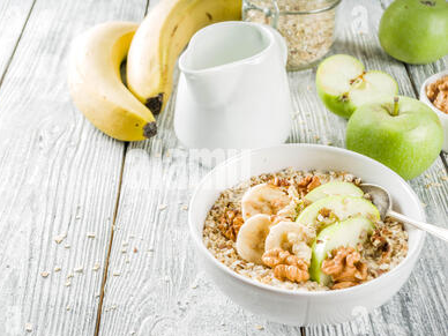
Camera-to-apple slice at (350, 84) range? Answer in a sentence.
The estimated depth of the apple slice at (350, 84) from the camera is 31.9 inches.
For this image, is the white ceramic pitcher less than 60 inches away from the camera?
Yes
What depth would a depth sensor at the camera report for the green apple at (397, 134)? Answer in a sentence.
Relative to the camera, the green apple at (397, 134) sits at a depth of 28.6 inches.
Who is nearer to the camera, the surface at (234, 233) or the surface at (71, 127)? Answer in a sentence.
Measured from the camera, the closer of the surface at (234, 233) and the surface at (71, 127) is the surface at (234, 233).
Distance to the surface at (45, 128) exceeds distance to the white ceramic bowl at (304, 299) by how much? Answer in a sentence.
The range offset of the surface at (45, 128) beyond the white ceramic bowl at (304, 299) is 9.1 inches.
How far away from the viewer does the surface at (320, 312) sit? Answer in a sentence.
The distance from the camera to the surface at (320, 312) is 23.9 inches.
